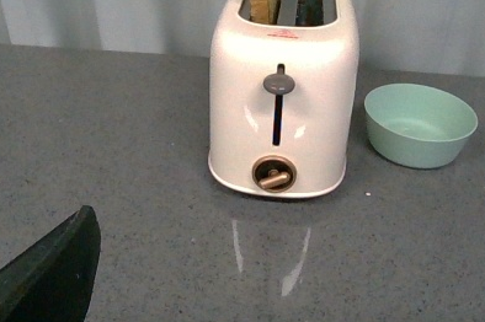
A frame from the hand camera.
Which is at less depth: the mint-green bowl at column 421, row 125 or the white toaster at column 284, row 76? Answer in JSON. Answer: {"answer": "white toaster"}
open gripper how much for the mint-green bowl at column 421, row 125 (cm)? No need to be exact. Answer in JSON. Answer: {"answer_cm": 11}
